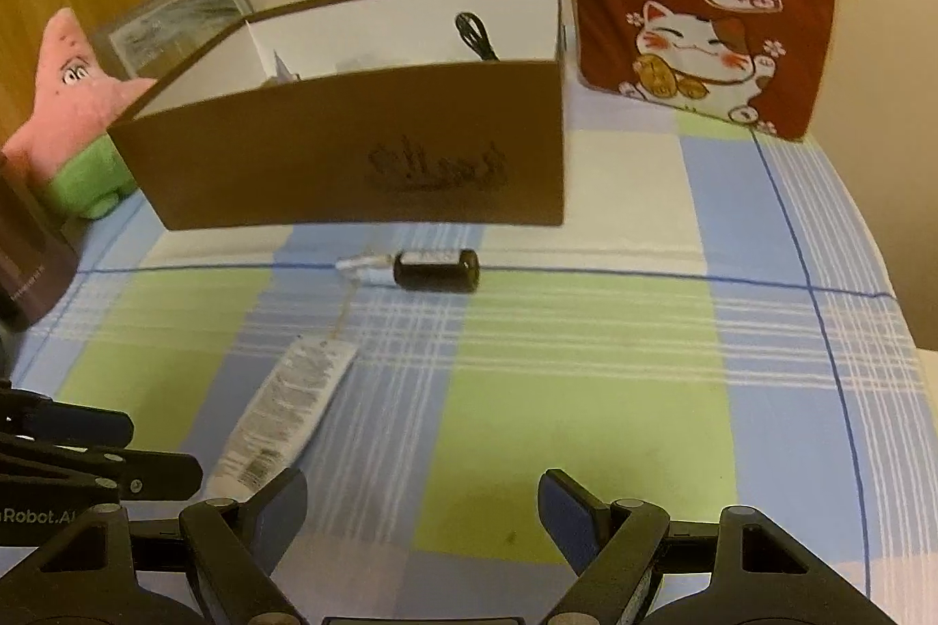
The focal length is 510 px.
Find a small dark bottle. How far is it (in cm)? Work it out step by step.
Location: (418, 270)
Edges: (393, 271), (479, 271)
Size in pixels = 479 − 393 = 86 px
Actual size ≈ 5.2 cm
Depth = focal length × actual size / size in pixels = 510 × 5.2 / 86 = 30.8 cm
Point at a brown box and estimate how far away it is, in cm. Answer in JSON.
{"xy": [395, 125], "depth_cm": 28.3}
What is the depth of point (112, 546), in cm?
6.8
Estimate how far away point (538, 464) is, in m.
0.230
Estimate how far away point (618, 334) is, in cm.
26.5
